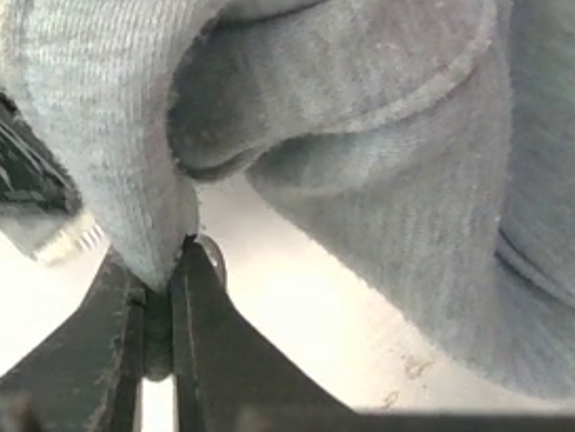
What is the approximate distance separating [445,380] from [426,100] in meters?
0.153

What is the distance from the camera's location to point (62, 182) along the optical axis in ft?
0.819

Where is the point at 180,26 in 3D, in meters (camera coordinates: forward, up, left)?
(0.102, 0.024, 0.014)

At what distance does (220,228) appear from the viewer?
32.7 cm

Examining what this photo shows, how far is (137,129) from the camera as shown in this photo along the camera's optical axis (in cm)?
10.6

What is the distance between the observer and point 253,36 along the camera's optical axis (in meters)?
0.114

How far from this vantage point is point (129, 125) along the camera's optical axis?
10.5 cm

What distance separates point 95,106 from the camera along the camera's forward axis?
0.104 meters

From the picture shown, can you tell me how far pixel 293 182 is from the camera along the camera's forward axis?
0.434 feet

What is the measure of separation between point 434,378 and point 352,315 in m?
0.036

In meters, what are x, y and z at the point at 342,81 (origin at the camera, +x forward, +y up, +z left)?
(0.114, 0.019, -0.007)

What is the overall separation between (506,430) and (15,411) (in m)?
0.020

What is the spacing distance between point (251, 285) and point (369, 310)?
0.050 meters

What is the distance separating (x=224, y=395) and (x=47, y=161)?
18.0cm

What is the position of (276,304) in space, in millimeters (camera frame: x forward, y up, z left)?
(299, -31, 5)

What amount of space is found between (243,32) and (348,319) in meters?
0.178

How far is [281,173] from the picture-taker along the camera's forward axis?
13.3 cm

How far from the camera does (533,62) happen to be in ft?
0.638
